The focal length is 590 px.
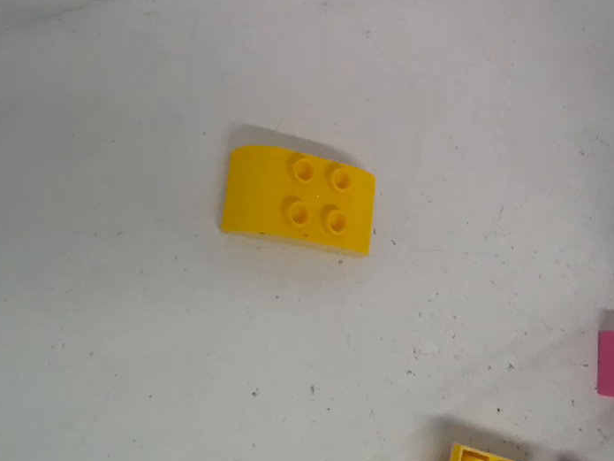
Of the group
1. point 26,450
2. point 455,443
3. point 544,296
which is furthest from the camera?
point 544,296

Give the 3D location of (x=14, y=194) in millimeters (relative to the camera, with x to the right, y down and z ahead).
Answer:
(-95, -12, 206)

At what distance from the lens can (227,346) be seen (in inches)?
9.09

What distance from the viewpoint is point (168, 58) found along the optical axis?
231mm

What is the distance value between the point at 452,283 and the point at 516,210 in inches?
2.16

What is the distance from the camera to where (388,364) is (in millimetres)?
258

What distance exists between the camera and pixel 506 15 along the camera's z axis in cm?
30.7

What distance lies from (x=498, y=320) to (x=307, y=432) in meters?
0.109

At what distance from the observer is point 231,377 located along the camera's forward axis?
0.231 metres

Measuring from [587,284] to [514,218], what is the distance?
0.059 meters

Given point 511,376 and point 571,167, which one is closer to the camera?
point 511,376

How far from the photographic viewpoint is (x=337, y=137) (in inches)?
10.19

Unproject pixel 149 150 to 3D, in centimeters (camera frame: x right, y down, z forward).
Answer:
(-5.6, -2.8, 22.5)

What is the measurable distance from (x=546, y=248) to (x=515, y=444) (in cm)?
9.3

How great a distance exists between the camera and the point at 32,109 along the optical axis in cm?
21.0

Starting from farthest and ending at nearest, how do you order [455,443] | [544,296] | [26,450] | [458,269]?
[544,296]
[458,269]
[455,443]
[26,450]

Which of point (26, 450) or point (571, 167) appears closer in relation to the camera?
point (26, 450)

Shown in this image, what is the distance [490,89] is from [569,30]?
0.074 meters

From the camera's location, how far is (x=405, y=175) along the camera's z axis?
0.889 feet

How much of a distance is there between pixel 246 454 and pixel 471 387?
109 mm

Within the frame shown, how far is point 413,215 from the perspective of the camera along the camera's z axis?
27.0cm

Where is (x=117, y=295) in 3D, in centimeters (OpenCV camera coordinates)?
(-6.5, 2.1, 21.7)
